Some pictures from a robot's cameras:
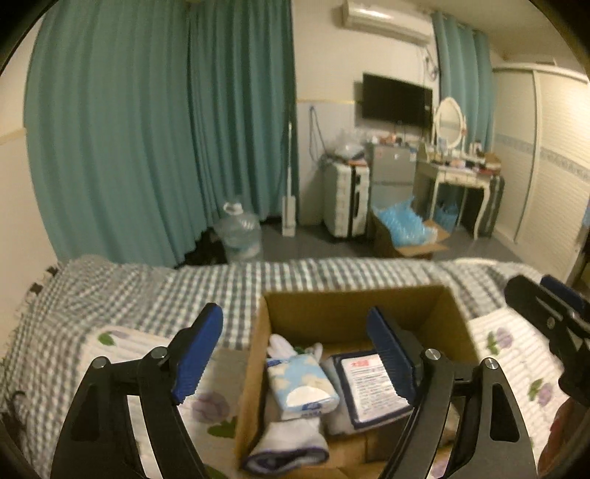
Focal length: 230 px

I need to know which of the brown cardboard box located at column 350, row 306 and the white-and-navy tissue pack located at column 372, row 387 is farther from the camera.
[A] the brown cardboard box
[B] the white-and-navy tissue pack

A

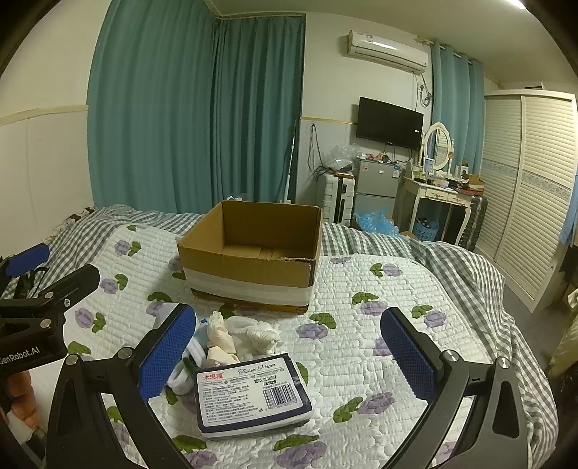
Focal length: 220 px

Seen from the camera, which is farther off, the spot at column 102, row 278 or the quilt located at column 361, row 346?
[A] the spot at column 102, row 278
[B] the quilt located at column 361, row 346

A

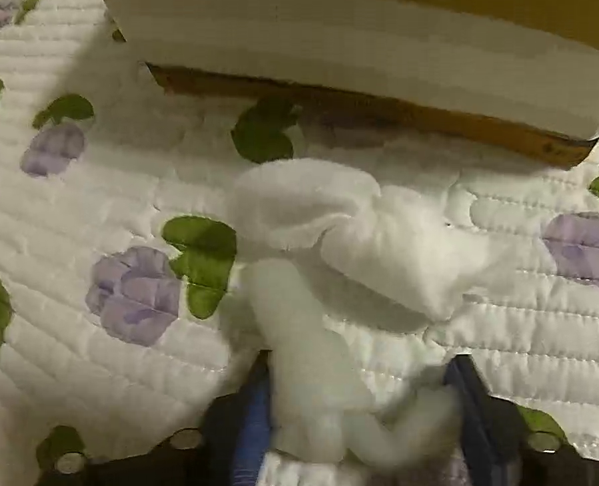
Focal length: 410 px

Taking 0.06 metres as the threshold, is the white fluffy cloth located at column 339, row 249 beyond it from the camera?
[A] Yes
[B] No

A

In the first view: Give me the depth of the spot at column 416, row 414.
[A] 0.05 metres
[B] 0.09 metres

A

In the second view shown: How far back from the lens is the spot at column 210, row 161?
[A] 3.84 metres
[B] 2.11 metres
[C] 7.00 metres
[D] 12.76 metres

B

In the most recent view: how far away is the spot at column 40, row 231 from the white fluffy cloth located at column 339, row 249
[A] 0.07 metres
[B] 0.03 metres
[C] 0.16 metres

C

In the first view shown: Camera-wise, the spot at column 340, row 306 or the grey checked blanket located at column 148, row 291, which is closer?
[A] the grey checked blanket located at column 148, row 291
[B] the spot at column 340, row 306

B

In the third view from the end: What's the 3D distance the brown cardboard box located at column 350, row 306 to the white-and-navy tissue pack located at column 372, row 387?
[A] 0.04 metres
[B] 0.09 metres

B

